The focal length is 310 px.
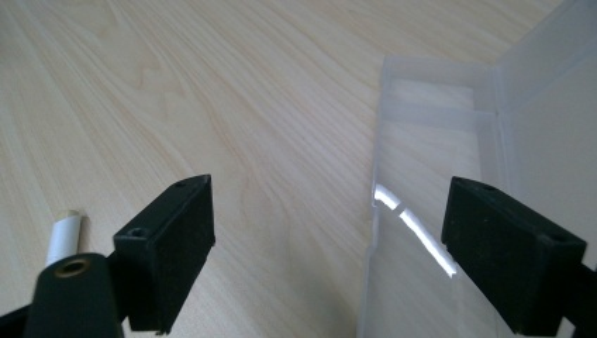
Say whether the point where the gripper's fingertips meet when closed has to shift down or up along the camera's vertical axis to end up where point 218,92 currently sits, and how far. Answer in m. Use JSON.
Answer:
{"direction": "up", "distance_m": 0.065}

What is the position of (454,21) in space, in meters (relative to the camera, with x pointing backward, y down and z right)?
(-0.262, -0.127, 0.134)

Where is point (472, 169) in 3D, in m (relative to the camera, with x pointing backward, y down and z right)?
(-0.196, 0.001, 0.112)

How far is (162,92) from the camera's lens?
9.19 inches

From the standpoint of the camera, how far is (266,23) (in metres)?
0.269

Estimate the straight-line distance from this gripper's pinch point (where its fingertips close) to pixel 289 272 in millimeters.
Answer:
77

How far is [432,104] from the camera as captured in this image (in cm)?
22.0

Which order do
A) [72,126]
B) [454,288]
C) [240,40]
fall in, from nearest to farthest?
1. [454,288]
2. [72,126]
3. [240,40]

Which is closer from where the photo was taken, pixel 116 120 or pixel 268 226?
pixel 268 226

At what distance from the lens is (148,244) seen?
63 millimetres

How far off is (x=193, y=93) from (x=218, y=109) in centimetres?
2.7

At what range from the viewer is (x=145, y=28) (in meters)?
0.271

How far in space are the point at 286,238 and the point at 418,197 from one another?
0.084 meters

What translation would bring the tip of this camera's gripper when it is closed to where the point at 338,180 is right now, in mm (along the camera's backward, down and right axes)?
(-82, 1, 17)

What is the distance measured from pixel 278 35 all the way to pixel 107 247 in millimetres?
202

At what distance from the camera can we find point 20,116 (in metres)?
0.227

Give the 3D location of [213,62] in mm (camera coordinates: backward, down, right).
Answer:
(-247, -86, -69)

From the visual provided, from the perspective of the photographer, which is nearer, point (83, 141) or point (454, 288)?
point (454, 288)

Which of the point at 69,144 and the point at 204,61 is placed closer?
the point at 69,144

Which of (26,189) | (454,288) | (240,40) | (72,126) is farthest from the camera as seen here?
(240,40)

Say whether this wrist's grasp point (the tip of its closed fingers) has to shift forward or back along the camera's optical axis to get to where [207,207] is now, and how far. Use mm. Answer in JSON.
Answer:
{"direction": "back", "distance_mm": 20}

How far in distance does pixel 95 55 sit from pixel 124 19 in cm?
5.0

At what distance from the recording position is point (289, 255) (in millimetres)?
172

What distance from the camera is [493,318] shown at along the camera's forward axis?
0.155 meters

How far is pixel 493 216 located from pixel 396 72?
183 millimetres

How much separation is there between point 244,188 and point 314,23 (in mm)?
165

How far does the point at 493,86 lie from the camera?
226 mm
